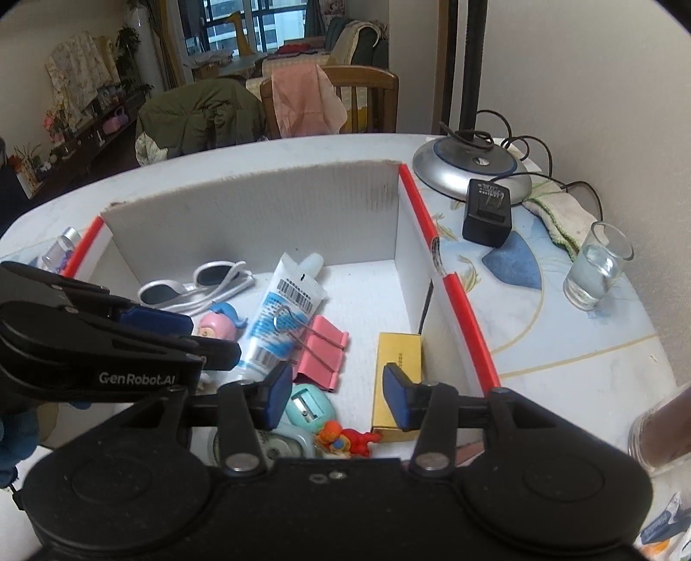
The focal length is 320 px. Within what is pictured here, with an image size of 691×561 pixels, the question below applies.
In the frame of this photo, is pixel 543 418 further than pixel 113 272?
No

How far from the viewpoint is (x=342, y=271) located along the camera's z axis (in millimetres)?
313

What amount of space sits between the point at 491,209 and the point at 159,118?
1.277 metres

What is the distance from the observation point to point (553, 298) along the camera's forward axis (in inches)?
10.96

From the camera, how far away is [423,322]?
0.226 meters

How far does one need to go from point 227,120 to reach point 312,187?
103.2 cm

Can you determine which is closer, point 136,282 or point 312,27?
point 136,282

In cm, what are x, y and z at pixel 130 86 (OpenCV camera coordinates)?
(-285.8, -286.2, 301.2)

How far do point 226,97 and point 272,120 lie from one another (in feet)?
0.747

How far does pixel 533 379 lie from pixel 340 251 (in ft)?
0.692

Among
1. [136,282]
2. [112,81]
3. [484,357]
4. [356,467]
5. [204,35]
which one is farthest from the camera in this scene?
[204,35]

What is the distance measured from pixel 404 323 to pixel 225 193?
18.7 cm

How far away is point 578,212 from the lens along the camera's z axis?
35.2cm

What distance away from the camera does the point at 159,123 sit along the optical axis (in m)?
1.008

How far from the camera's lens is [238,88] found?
0.952 meters

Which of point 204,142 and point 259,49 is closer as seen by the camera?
point 204,142

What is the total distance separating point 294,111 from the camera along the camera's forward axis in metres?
0.946

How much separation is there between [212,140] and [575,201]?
4.096 ft

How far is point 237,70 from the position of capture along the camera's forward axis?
8.696 ft

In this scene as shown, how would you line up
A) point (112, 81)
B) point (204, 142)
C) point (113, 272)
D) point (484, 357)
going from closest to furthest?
point (484, 357) → point (113, 272) → point (204, 142) → point (112, 81)

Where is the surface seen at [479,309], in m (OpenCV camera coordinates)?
(0.129, 0.013, 0.277)

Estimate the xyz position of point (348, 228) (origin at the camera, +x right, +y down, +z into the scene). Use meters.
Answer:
(0.008, -0.061, 0.287)

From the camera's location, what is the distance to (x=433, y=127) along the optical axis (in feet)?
6.319
